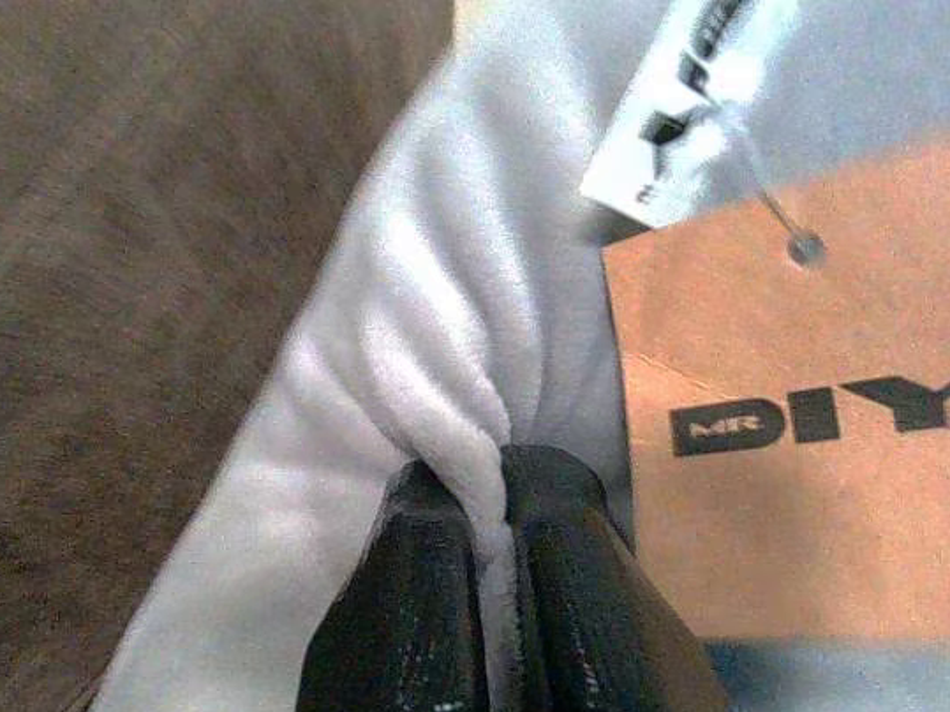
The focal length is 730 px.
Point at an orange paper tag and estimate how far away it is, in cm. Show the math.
Position in the image: (802, 404)
Edge pixels: (791, 189), (791, 635)
Size in the image = 635 − 189 = 446 px
Real size ≈ 5.2 cm
Distance from the camera = focal length × real size / size in the image = 730 × 5.2 / 446 = 8.5 cm
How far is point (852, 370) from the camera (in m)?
0.081
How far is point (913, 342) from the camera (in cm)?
7.8
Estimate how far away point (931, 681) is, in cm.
8.3
